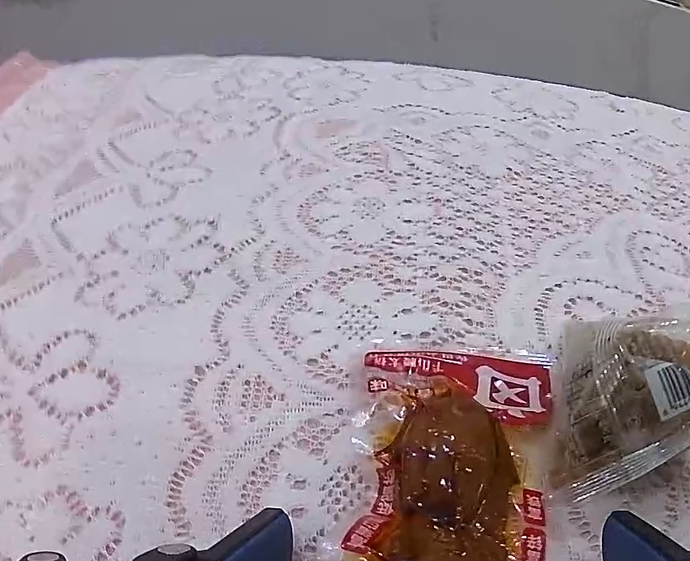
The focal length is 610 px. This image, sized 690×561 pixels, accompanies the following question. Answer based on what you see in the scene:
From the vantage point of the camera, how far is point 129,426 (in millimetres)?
188

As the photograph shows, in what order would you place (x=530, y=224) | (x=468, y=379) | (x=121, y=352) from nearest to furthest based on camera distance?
1. (x=468, y=379)
2. (x=121, y=352)
3. (x=530, y=224)

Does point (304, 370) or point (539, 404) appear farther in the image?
point (304, 370)

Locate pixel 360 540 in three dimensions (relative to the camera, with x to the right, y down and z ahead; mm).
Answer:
(3, 67, 147)

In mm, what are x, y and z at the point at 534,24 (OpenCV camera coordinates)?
(462, -685, 1432)

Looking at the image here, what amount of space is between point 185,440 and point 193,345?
0.135 ft

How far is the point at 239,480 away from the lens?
0.568 feet

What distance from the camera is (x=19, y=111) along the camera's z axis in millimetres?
396

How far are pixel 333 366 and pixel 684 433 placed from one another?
0.383 feet

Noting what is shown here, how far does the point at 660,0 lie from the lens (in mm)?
1335

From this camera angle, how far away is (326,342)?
0.712ft

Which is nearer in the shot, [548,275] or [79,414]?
[79,414]

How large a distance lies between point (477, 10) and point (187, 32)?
0.773m

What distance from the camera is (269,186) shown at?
298mm

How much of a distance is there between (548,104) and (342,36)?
4.158 feet

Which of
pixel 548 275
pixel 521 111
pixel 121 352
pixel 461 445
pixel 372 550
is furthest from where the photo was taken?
pixel 521 111

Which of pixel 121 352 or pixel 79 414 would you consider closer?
pixel 79 414

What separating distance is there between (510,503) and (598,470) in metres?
0.027

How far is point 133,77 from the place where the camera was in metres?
0.424

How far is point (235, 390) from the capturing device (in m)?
0.200

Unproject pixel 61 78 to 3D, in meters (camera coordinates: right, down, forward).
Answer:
(-0.236, -0.171, 0.440)

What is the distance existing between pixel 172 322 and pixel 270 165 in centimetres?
11.9

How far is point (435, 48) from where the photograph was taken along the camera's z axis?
152.3cm
